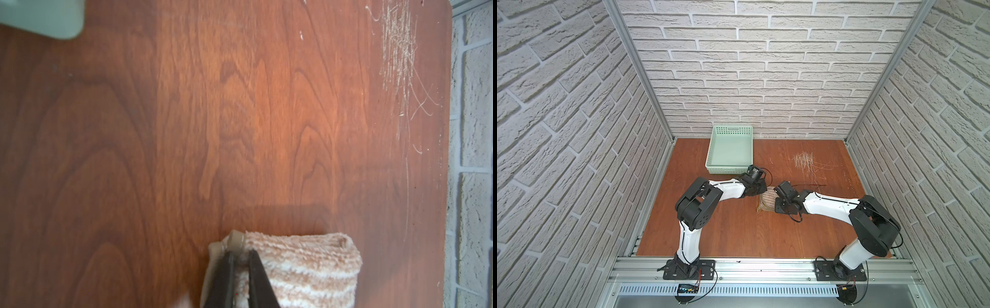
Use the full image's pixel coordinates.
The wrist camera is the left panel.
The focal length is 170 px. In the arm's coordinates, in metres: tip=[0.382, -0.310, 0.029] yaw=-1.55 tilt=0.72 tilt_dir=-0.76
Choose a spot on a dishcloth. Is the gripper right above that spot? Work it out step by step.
Dishcloth: at (301, 266)
Where the gripper would land: (243, 254)
Error right in the picture ≈ 0.033 m
Error up in the picture ≈ -0.011 m
Picture right, in the arm's axes = (cos(yaw), sin(yaw)) = (cos(-1.55), sin(-1.55)) = (0.021, -1.000)
Picture up, in the arm's axes = (-sin(yaw), cos(yaw)) = (1.000, 0.021)
Move = error right × picture right + error up × picture up = 0.033 × (0.021, -1.000) + (-0.011) × (1.000, 0.021) = (-0.010, -0.033) m
Target = tip + move = (0.382, -0.310) + (-0.010, -0.033) = (0.372, -0.343) m
Length of the move = √((-0.010)² + (-0.033)²) = 0.034 m
Lined up (within 0.02 m)? 0.034 ≥ 0.02, so no
